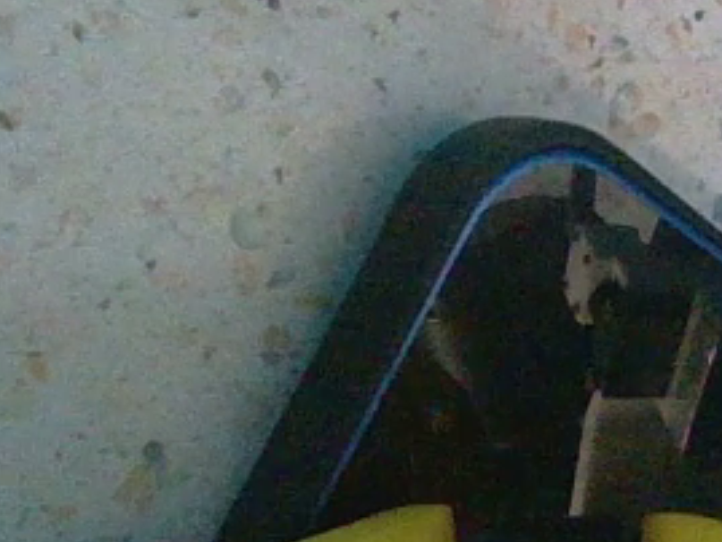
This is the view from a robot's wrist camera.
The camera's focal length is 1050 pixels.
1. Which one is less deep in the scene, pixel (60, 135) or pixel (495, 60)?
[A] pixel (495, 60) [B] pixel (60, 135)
B
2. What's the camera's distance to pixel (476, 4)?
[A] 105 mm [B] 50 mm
A
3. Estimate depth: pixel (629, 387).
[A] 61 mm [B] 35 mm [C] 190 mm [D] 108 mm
D
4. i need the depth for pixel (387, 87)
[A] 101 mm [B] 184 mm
A
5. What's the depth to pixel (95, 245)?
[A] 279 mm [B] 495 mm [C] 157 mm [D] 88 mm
D
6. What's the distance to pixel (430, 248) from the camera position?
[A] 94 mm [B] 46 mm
A
